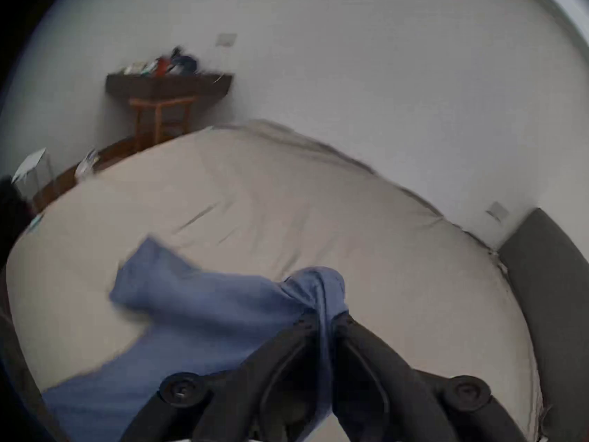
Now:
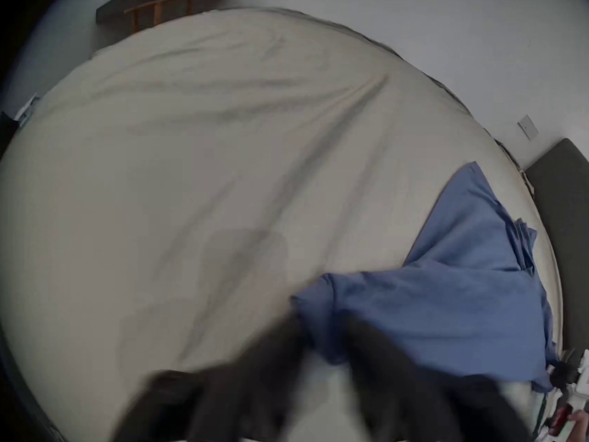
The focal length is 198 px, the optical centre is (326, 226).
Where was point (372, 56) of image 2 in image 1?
[344, 201]
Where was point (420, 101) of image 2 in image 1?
[382, 258]
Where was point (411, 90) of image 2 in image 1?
[376, 244]
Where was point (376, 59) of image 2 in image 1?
[347, 208]
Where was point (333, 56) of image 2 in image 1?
[307, 235]
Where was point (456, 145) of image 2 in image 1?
[410, 301]
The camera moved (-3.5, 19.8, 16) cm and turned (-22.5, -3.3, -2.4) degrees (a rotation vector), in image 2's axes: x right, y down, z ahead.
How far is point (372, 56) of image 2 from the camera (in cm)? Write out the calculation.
In image 1: (344, 201)
Lens distortion: too large to triangulate
Estimated depth ≈ 48.5 cm
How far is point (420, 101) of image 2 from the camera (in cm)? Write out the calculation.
In image 1: (382, 258)
Lens distortion: too large to triangulate
Estimated depth ≈ 40.1 cm
